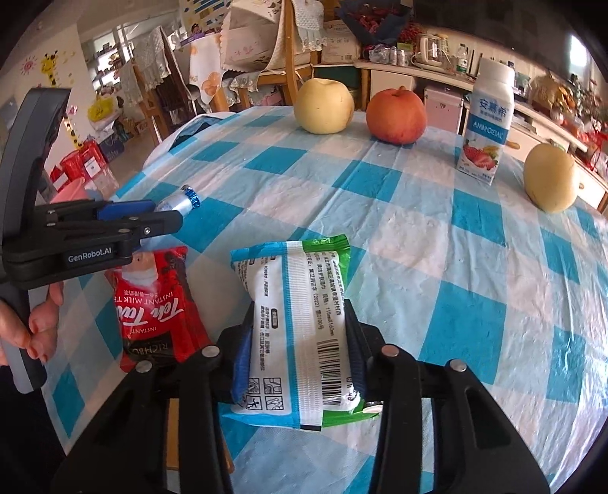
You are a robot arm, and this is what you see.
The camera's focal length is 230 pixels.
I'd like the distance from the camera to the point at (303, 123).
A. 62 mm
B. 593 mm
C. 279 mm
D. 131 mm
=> C.
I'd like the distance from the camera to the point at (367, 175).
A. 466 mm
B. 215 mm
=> B.
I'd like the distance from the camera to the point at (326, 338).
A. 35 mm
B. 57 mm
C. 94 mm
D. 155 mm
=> C.
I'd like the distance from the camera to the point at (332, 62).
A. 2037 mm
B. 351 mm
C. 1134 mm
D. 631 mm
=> C.
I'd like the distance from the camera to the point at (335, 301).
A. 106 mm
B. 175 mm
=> A.
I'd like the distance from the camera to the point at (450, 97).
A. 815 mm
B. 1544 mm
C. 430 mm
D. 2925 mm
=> A.
